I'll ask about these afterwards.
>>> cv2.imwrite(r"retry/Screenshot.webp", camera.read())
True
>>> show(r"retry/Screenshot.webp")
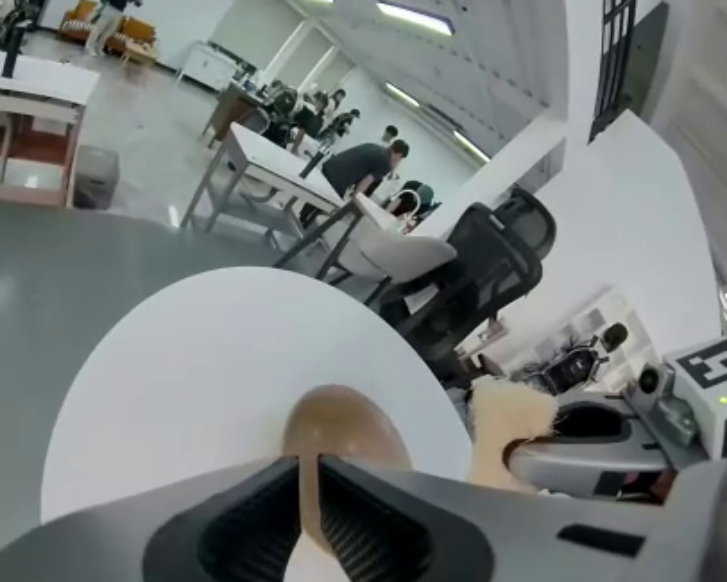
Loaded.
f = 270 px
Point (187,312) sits 197 mm from the camera.
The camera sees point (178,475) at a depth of 114 mm.
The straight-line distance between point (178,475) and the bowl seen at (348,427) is 124 mm.
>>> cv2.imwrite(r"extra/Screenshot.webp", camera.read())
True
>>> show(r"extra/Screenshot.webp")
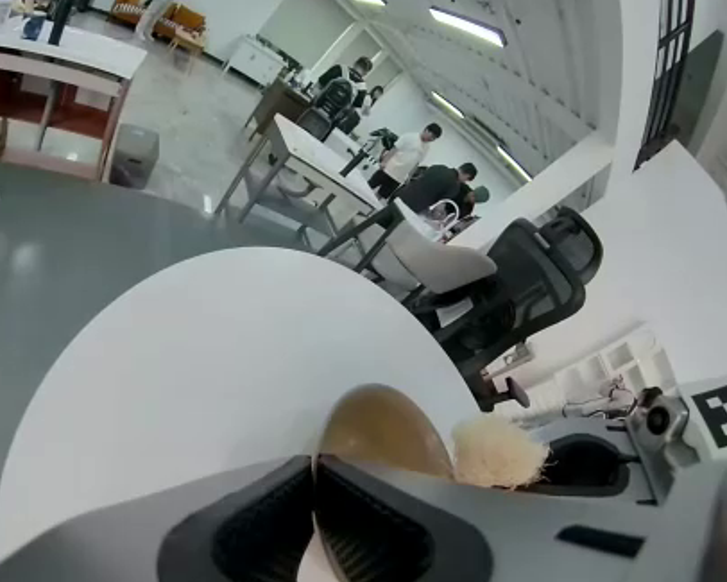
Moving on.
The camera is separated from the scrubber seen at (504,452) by 121 mm.
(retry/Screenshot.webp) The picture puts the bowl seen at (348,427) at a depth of 191 mm.
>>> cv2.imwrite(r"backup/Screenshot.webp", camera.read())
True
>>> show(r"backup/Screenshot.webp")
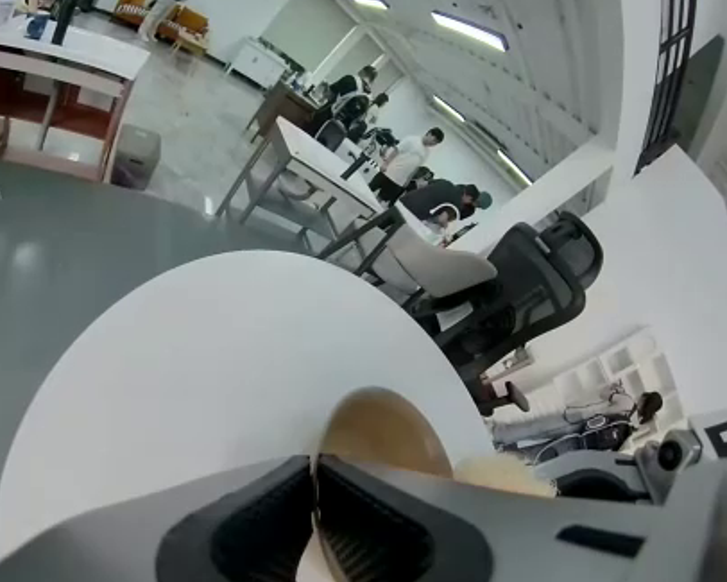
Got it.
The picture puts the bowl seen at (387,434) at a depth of 147 mm.
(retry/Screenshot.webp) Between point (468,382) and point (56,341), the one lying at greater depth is point (468,382).
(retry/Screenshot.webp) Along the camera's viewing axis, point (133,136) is 1780 mm out.
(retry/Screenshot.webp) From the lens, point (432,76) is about 3973 mm away.
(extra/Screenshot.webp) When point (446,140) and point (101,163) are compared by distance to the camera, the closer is point (101,163).
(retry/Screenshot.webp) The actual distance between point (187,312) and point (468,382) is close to 1260 mm.
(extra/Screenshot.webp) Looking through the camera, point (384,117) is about 5382 mm away.
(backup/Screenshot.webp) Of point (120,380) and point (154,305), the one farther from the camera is point (154,305).
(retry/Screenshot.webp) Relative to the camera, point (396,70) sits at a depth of 4661 mm.
